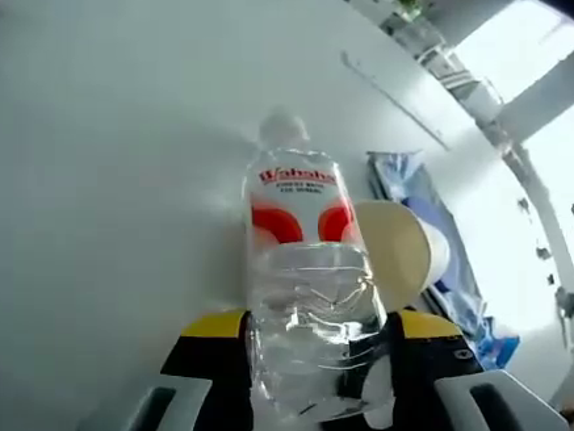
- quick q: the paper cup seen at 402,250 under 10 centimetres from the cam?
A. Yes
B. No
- B
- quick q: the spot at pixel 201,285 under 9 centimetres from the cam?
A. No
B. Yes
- A
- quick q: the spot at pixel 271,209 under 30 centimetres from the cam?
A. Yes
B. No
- A
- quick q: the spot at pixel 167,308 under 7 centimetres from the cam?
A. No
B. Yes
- A
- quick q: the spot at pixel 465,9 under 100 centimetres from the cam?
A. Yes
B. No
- B
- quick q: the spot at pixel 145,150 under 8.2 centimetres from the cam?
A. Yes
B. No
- B
